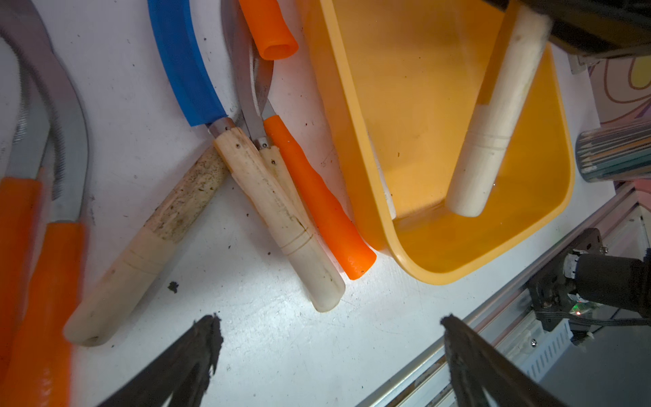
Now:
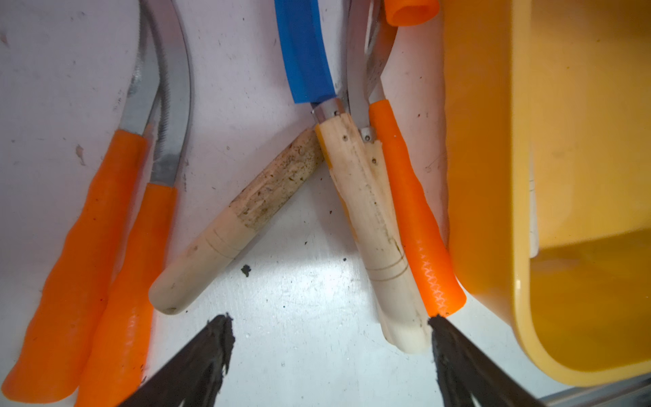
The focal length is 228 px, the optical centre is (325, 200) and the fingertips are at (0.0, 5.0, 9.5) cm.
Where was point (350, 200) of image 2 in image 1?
[253, 194]
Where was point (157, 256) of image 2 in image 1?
[69, 295]
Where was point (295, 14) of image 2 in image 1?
[179, 57]
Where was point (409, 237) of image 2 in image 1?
[319, 219]
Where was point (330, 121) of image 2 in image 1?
[222, 135]
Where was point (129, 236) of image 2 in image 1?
[31, 282]
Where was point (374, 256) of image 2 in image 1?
[282, 234]
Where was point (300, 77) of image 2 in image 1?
[191, 105]
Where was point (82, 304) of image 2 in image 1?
out of view
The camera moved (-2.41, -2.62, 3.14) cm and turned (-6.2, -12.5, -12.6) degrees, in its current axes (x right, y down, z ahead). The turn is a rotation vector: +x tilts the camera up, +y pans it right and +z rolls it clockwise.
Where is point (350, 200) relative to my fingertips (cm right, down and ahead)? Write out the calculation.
Match in image 1: (253, 194)
Lens distortion: small
Corrected for the turn = (253, 194) rotated by (6.2, 12.5, 12.6) degrees = (310, 160)
Disparity in x = 310 - 350 = -40 px
Pixels from centre = 310 - 325 = -15 px
Depth = (focal length * move right - pixels from centre * move ahead) / disparity = (228 * (-2.41) - (-15) * 3.14) / (-40) = (-549.48 - (-47.1)) / (-40) = -502.38 / (-40) = 12.6 cm
Right of the camera = (x - centre x) * depth / focal length = (350 - 325) * 12.6 / 228 = 1.4 cm
Down from the camera = (y - centre y) * depth / focal length = (200 - 200) * 12.6 / 228 = 0.0 cm
Offset = (right, down, depth) - fingertips = (1.4, 0.0, 12.6) - (0.0, 5.0, 9.5) = (1.4, -5.0, 3.1) cm
Between the fingers? no
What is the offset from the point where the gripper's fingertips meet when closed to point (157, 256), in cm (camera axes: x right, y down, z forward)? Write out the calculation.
Match in image 1: (69, 295)
Lens distortion: small
Corrected for the turn = (69, 295) rotated by (6.2, 12.5, 12.6) degrees = (156, 212)
Disparity in y = 212 - 256 = -44 px
Pixels from centre = 212 - 200 = 12 px
Depth = (focal length * move down - pixels from centre * move ahead) / disparity = (228 * (-2.62) - 12 * 3.14) / (-44) = (-597.36 - 37.68) / (-44) = -635.04 / (-44) = 14.4 cm
Right of the camera = (x - centre x) * depth / focal length = (157 - 325) * 14.4 / 228 = -10.6 cm
Down from the camera = (y - centre y) * depth / focal length = (256 - 200) * 14.4 / 228 = 3.5 cm
Offset = (right, down, depth) - fingertips = (-10.6, 3.5, 14.4) - (0.0, 5.0, 9.5) = (-10.6, -1.5, 4.9) cm
Between the fingers? no
